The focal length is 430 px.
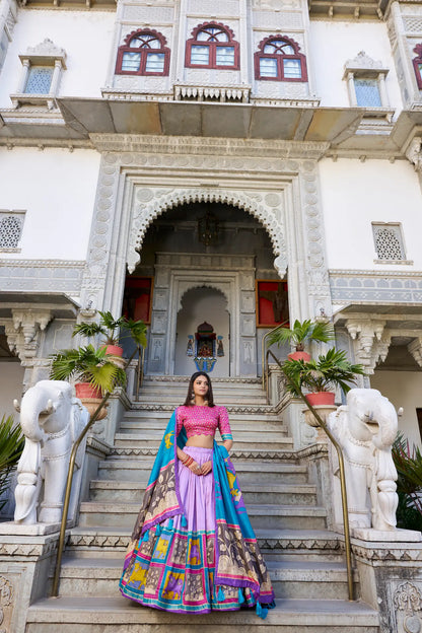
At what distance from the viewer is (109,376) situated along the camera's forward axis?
4508 millimetres

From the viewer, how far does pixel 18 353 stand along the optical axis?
661 centimetres

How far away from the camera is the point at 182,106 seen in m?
6.93

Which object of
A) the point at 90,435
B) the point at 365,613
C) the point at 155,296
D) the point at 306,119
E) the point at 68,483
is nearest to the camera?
the point at 365,613

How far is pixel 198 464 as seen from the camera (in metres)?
2.79

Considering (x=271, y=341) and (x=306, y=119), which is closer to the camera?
(x=271, y=341)

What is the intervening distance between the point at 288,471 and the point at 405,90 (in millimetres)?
7293

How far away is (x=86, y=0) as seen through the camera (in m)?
8.83

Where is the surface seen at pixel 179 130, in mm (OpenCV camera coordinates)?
(-557, -3246, 7461)

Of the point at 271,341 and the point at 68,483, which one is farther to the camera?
the point at 271,341

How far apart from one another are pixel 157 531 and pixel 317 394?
2.69m

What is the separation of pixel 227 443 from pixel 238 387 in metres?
4.84

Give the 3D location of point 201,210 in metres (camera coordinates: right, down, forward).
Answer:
(-0.24, -2.60, 10.48)

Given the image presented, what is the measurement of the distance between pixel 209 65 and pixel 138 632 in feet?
27.2

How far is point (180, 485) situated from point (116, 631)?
3.02ft

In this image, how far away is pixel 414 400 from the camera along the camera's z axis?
8547 mm

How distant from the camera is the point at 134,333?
607 cm

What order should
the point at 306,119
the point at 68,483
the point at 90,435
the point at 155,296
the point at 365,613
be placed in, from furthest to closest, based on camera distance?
the point at 155,296
the point at 306,119
the point at 90,435
the point at 68,483
the point at 365,613

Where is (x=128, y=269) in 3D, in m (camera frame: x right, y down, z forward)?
(-1.37, -0.78, 7.09)

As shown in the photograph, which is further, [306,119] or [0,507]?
[306,119]

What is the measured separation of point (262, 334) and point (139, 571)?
764 centimetres

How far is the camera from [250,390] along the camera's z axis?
7688 mm

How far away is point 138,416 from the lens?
625 centimetres
